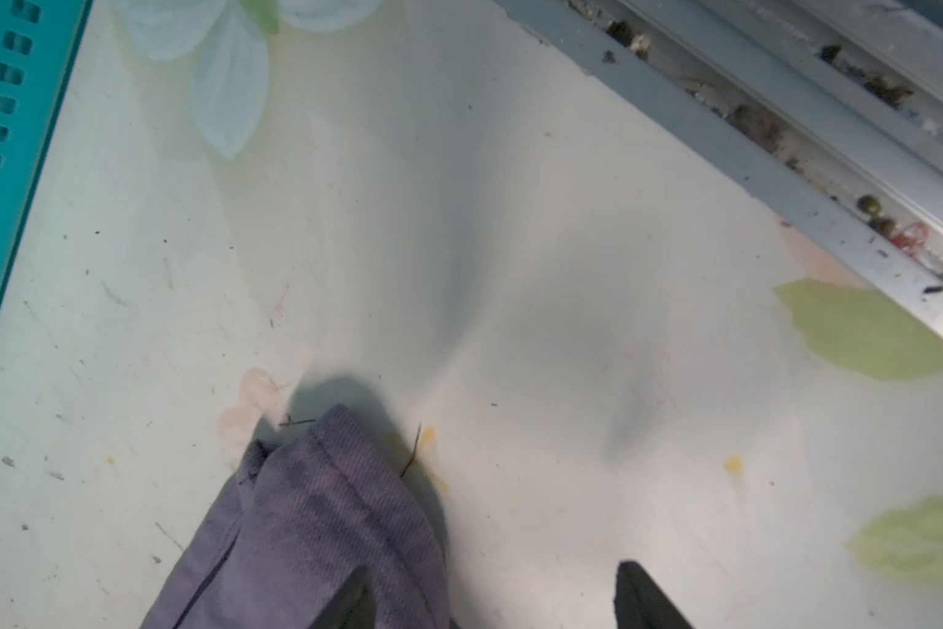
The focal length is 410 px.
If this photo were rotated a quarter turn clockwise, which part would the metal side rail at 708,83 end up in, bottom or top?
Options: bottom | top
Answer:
bottom
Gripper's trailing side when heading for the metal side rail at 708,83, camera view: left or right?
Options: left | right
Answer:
left
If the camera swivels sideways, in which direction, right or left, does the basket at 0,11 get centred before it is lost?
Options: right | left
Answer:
left
